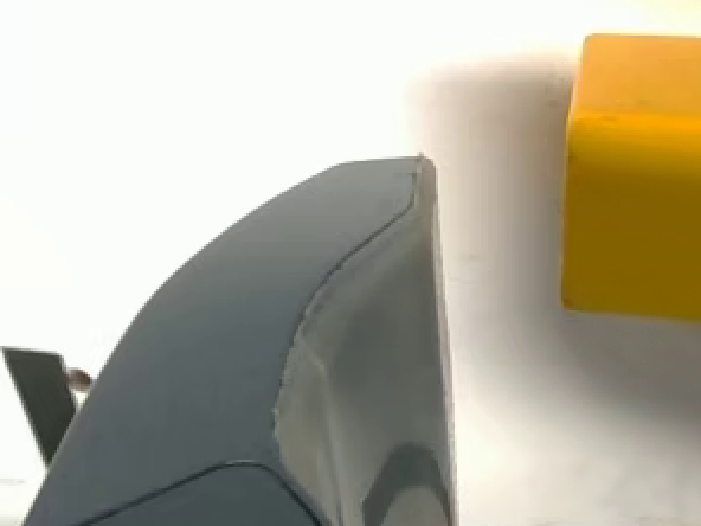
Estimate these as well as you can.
Compute the depth of point (614, 477) in camera coordinates. -> Roughly 243 mm.
Does the gap between the lens and the yellow cube at (690, 176) exceed 110 mm? Return a boolean. -> True
What's the range from the camera to point (680, 223)? -> It's about 154 mm away.
quick check: point (472, 491) or point (266, 145) closer to cam? -> Point (266, 145) is closer.
Which is nearer to the camera, would you say: point (685, 235) or point (3, 437)? -> It's point (685, 235).
